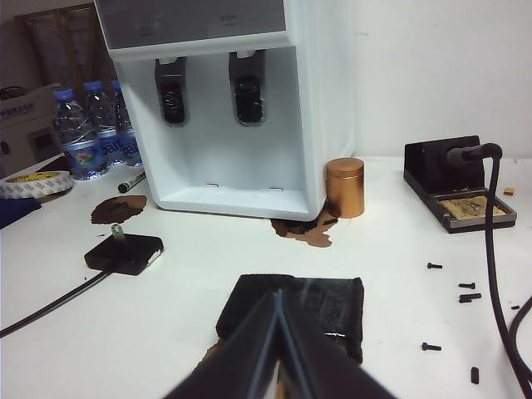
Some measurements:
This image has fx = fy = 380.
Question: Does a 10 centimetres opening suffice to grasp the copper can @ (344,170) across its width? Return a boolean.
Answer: true

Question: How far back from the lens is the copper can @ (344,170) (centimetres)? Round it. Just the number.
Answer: 45

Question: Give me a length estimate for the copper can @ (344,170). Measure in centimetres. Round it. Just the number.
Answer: 7

